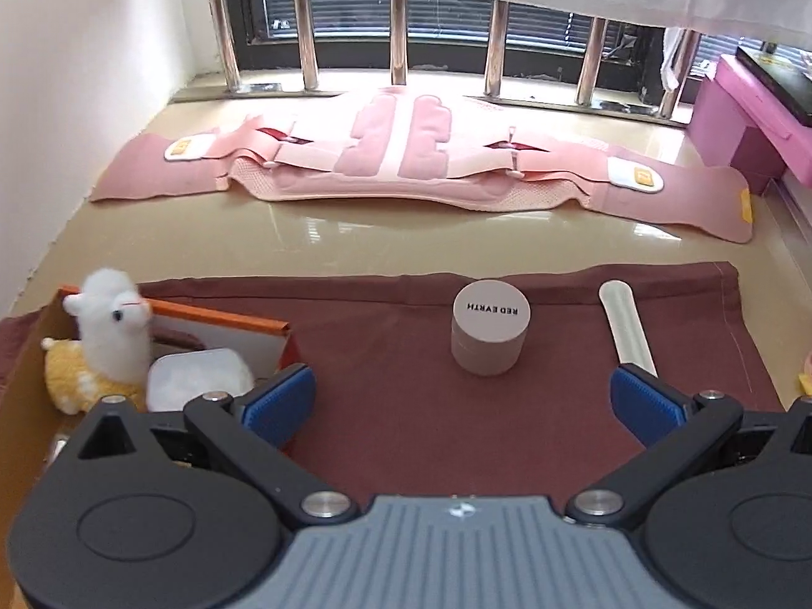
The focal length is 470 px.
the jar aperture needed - 5.3 centimetres
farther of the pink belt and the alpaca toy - the pink belt
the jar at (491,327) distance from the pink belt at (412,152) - 27.9 centimetres
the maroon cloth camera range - 30.6 centimetres
